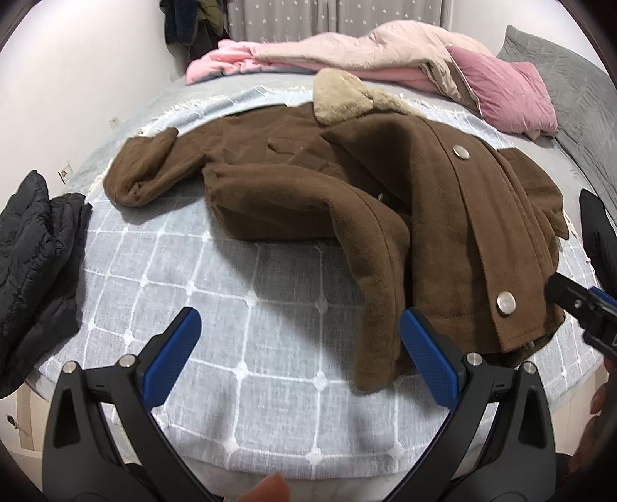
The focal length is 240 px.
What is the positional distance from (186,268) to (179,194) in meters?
0.138

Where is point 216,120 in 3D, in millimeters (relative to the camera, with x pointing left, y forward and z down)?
(160, 398, -246)

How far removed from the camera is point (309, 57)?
0.653 metres

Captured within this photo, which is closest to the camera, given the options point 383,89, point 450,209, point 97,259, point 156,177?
point 450,209

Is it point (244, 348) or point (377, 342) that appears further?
point (244, 348)

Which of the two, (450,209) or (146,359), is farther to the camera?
(450,209)

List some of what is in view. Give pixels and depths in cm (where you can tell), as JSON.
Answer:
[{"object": "tan fur collar", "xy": [339, 97], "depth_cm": 40.4}, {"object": "brown coat", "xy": [386, 201]}, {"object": "black puffer jacket", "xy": [31, 251]}, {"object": "grey checked blanket", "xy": [231, 294], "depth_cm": 22.9}]

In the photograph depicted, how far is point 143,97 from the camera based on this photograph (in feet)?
3.515

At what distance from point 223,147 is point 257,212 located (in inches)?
8.39

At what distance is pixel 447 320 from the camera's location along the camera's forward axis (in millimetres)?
136

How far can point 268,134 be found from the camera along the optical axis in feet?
1.226

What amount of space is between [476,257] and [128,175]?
44.9 cm

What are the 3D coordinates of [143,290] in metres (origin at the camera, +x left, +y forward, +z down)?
(0.177, 0.228, 0.049)

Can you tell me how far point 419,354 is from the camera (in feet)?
0.284

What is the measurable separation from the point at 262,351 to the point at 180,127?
541 millimetres

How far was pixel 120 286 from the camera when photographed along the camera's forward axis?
230 mm

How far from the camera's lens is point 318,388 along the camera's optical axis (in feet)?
0.574

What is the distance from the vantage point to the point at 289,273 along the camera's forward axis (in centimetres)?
24.2
